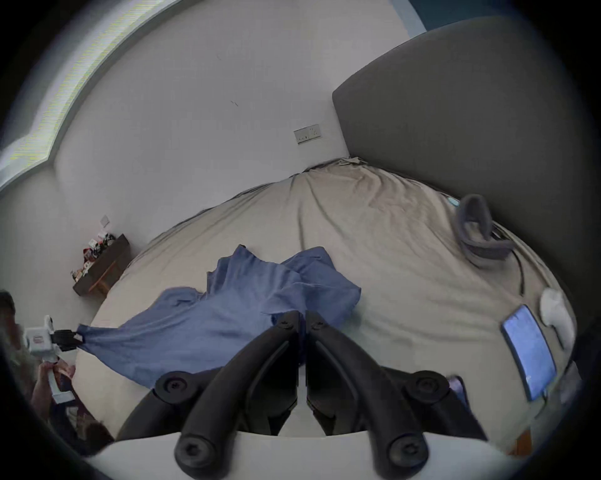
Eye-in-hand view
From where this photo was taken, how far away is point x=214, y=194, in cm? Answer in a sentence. Along the camera's viewing axis, point x=214, y=194 is 125.4 cm out.
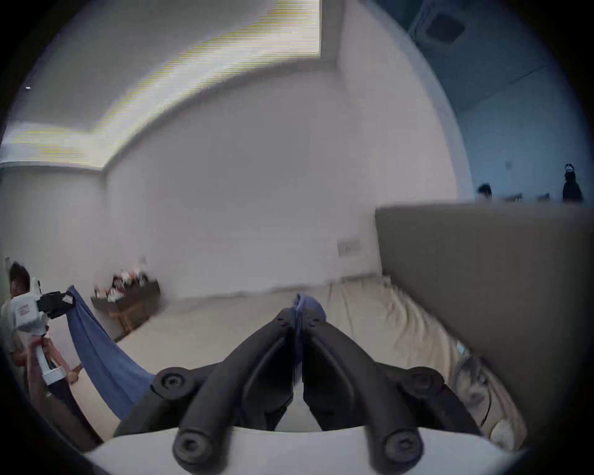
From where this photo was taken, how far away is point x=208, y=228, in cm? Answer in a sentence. Along the camera's viewing axis, point x=208, y=228 is 142.2 cm out.
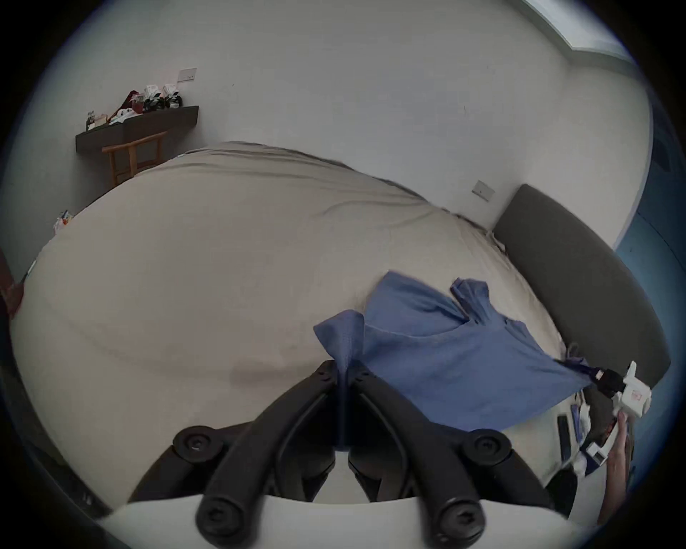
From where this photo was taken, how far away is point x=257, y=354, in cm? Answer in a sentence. Along the camera's viewing axis, point x=257, y=354 is 24.5 cm out.
